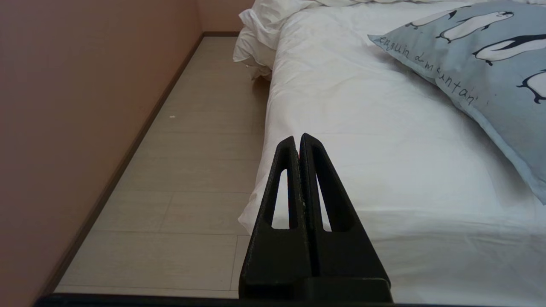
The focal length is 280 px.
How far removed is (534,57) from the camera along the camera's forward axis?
45.8 cm

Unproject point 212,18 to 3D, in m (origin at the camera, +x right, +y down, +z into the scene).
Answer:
(-0.539, -1.230, 2.425)

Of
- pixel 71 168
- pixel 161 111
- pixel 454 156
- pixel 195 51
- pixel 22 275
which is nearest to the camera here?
pixel 454 156

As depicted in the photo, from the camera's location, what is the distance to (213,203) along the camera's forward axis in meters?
1.136

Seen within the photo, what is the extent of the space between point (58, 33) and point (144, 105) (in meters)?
0.571

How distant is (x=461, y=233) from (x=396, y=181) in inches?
4.98

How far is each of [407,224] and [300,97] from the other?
34.8 centimetres

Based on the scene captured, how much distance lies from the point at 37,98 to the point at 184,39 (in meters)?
1.362

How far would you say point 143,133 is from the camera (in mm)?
1442

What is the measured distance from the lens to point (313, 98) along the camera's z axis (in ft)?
2.034

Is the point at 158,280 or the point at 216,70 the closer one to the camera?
the point at 158,280

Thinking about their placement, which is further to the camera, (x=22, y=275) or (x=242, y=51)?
(x=242, y=51)

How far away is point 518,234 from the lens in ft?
1.360

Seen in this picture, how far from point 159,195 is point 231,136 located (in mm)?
467

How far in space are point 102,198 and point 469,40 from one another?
1297 millimetres

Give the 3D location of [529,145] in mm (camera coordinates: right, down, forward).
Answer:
(379, -17, 401)

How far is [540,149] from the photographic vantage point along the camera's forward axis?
389mm

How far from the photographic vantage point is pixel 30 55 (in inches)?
31.92

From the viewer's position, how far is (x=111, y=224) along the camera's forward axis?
1.068m

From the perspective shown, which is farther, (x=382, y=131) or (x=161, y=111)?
(x=161, y=111)

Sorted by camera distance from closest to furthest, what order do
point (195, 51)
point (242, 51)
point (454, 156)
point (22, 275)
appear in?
point (454, 156)
point (22, 275)
point (242, 51)
point (195, 51)

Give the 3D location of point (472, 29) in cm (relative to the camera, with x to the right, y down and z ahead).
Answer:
(41.2, -26.4, 56.0)

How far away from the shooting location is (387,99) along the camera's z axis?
606 millimetres
